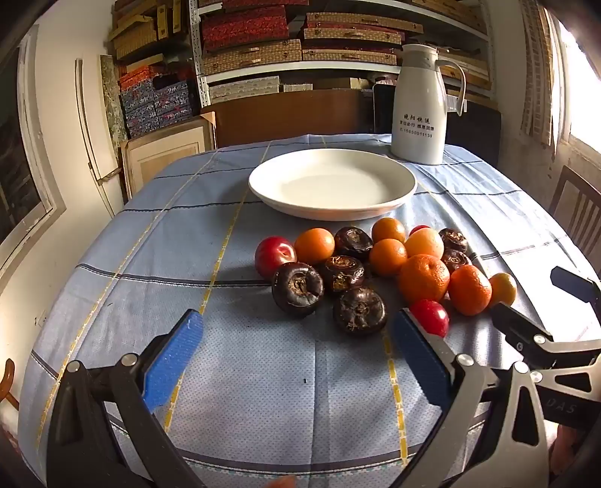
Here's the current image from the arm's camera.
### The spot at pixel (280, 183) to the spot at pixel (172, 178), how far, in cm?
Around 30.3 centimeters.

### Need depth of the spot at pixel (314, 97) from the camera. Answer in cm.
The spot at pixel (314, 97) sits about 104.6 centimeters away.

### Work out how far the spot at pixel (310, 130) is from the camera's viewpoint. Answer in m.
Approximately 1.148 meters.

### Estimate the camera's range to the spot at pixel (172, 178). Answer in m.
The camera is 0.487 meters from the spot at pixel (172, 178).

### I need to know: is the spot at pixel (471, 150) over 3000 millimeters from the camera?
No

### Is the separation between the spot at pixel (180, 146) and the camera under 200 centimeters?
Yes

